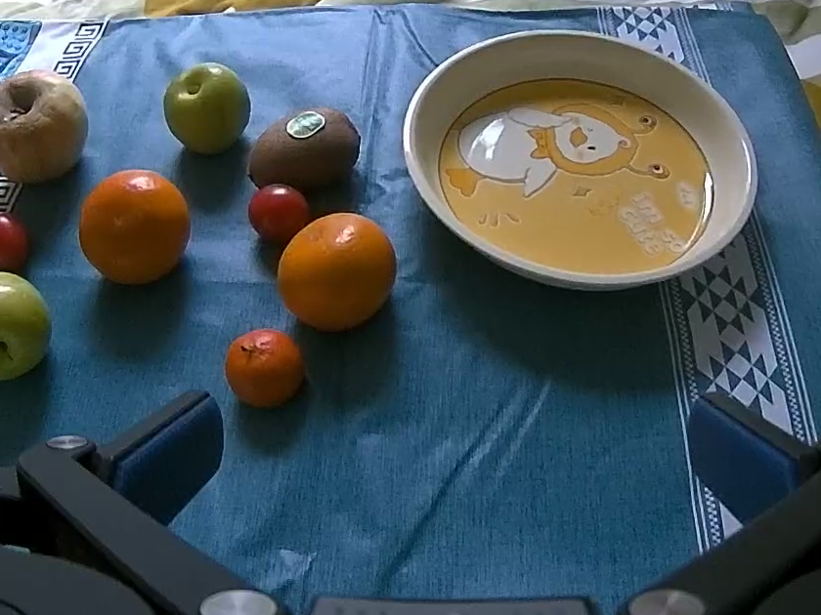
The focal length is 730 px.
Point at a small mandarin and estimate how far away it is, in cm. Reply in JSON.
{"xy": [265, 366], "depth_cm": 32.0}
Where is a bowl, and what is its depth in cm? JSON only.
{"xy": [724, 135], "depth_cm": 42.0}
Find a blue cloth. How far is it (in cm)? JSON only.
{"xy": [490, 437], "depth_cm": 32.6}
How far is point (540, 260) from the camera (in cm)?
38.4
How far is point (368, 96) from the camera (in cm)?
47.5
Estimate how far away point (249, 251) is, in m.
0.393
